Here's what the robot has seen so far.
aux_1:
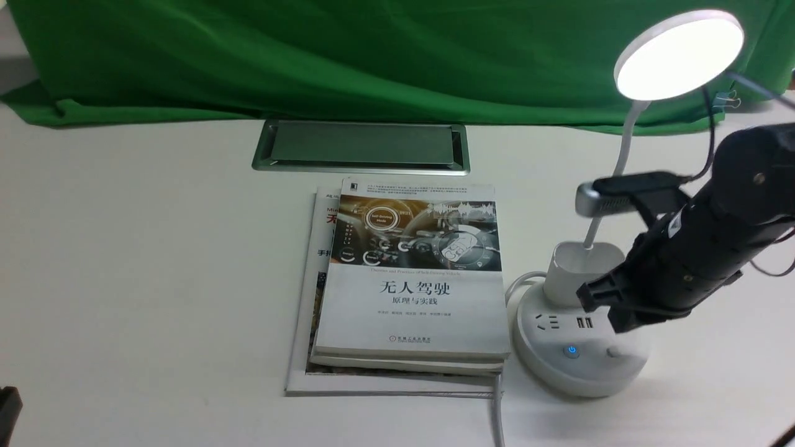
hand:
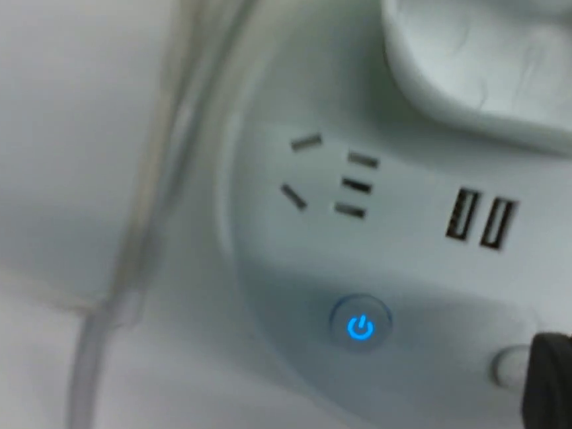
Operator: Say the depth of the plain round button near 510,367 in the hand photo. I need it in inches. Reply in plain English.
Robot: Relative to the camera, the plain round button near 510,367 in the hand photo sits at a depth of 5.7 in.
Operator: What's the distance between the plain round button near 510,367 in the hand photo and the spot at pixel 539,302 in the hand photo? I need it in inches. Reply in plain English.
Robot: The segment joining the plain round button near 510,367 in the hand photo and the spot at pixel 539,302 in the hand photo has a length of 0.7 in.
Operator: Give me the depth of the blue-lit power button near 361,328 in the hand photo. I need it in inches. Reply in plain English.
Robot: The distance from the camera to the blue-lit power button near 361,328 in the hand photo is 5.8 in.
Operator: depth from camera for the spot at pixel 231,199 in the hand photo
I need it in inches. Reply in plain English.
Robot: The spot at pixel 231,199 in the hand photo lies at roughly 5.9 in from the camera.
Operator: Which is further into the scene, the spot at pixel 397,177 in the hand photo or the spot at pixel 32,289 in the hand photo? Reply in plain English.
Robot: Comparing how far the spot at pixel 397,177 in the hand photo and the spot at pixel 32,289 in the hand photo are from the camera, the farther is the spot at pixel 32,289 in the hand photo.
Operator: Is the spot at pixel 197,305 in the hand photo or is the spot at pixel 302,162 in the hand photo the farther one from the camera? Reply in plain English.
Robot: Ranking the spot at pixel 197,305 in the hand photo and the spot at pixel 302,162 in the hand photo by depth, the farther comes out as the spot at pixel 197,305 in the hand photo.
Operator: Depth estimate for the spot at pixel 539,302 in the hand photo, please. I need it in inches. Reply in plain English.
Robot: The distance from the camera to the spot at pixel 539,302 in the hand photo comes out to 5.5 in.
